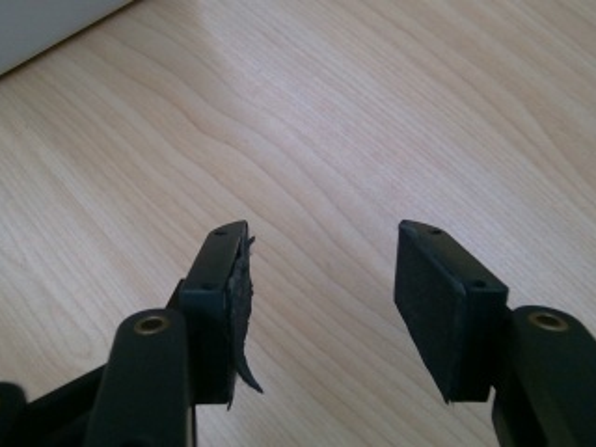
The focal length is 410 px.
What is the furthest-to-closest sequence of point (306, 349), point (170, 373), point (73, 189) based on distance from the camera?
point (73, 189)
point (306, 349)
point (170, 373)

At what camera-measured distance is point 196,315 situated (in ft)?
0.238

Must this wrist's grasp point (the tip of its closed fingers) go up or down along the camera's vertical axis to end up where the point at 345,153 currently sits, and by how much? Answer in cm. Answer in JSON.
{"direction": "up", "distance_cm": 4.1}

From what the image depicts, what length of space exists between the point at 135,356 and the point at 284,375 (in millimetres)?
125

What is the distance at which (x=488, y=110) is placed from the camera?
0.670 ft

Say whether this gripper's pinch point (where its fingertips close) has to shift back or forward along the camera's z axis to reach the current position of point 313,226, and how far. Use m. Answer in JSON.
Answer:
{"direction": "forward", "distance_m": 0.078}

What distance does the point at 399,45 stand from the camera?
8.44 inches

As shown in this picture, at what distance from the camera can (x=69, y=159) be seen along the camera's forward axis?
20.2 centimetres

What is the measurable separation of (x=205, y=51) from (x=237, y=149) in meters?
0.061

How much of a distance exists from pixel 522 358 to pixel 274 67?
18.7cm

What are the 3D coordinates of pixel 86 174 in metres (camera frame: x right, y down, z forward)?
(-0.106, -0.025, 0.199)

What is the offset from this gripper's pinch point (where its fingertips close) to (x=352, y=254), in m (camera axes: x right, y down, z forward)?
(0.019, 0.008, 0.075)

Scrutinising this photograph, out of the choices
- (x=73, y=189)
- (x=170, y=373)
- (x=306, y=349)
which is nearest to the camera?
(x=170, y=373)

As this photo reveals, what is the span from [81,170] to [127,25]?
0.087 m

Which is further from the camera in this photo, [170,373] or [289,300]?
[289,300]

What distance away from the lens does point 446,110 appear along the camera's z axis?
0.205 metres

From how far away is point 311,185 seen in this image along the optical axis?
0.196m

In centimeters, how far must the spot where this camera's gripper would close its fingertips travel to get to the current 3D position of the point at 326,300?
7.6

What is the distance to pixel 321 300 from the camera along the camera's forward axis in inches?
7.19

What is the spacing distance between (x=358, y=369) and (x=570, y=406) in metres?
0.130

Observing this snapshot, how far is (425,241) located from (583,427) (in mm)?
47

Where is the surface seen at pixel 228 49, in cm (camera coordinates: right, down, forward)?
(-3.8, -9.3, 21.6)

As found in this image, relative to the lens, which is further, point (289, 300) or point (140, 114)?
point (140, 114)

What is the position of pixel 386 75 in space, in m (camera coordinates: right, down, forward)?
(0.046, -0.077, 0.210)

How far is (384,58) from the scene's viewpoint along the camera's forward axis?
21.3 cm

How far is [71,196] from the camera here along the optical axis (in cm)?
19.6
